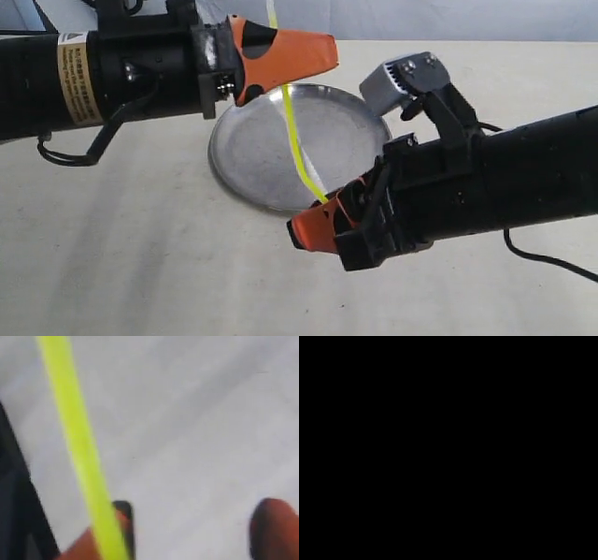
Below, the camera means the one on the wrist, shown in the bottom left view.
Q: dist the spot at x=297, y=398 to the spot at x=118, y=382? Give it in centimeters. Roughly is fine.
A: 19 centimeters
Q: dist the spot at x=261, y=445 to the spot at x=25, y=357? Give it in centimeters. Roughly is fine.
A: 34 centimeters
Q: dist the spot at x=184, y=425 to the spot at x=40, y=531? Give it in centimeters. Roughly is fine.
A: 18 centimeters
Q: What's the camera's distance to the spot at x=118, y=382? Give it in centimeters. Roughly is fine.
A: 44 centimeters
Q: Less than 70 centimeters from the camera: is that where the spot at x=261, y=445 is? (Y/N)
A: Y
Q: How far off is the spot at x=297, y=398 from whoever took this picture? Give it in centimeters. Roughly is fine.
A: 33 centimeters
